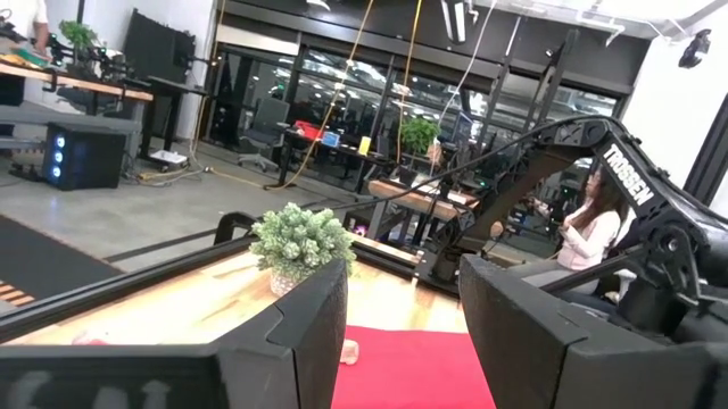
alignment offset from the gripper axis to the red cloth at pixel 415,370: right by 0.050 metres; down by 0.300 metres
end effector advance needed to reach the red cloth at pixel 415,370: 0.274 metres
